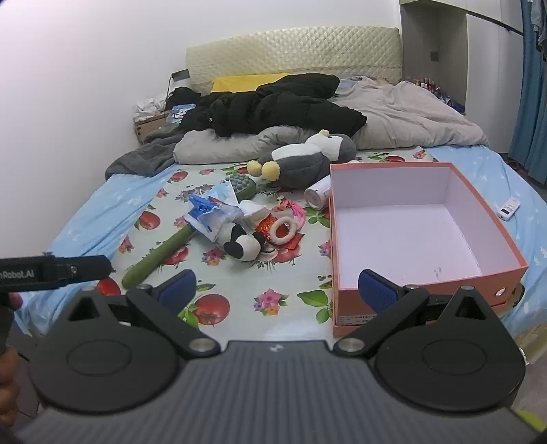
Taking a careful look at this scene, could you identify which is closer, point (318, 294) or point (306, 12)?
point (318, 294)

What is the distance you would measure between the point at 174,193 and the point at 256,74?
1539mm

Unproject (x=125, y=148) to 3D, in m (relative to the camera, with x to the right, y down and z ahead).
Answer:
(-1.192, -0.489, 1.686)

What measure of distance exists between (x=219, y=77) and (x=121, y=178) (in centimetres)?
136.2

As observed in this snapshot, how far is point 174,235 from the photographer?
1.842 ft

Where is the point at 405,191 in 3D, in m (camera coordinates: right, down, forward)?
(0.304, -0.048, 0.551)

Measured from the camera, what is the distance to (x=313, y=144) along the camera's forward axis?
0.701 m

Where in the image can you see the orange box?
(512,270)

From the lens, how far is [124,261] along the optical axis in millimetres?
502

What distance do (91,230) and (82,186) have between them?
0.940 m

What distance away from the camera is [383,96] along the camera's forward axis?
3.621 ft

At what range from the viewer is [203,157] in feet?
2.972

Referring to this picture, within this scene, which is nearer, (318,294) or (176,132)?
(318,294)

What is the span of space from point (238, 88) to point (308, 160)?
1.442 meters

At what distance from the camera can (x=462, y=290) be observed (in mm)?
72

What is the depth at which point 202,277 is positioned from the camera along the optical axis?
0.481 m

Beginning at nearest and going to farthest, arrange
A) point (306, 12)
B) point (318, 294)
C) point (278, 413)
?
1. point (278, 413)
2. point (318, 294)
3. point (306, 12)

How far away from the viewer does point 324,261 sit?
0.478m
